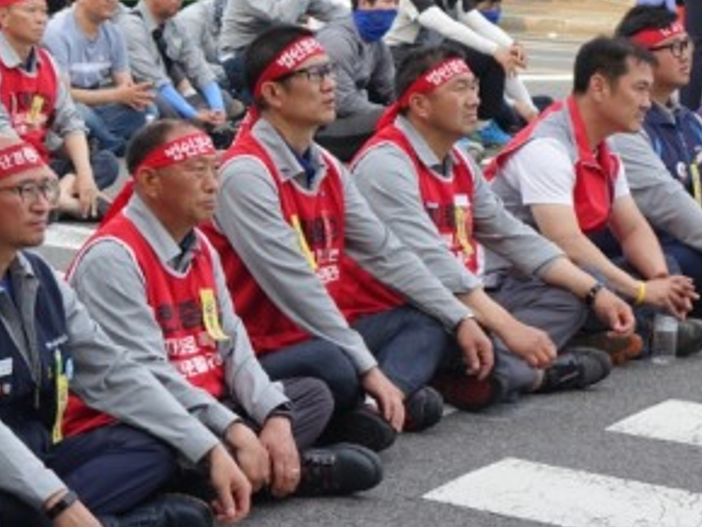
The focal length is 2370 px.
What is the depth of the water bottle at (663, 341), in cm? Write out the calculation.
Edge pixels: (665, 314), (663, 364)
Actual size ≈ 21.2 cm
Size in pixels = √((665 - 663)² + (364 - 314)²) = 50 px
Depth = focal length × actual size / size in pixels = 2370 × 21.2 / 50 = 1004.9 cm
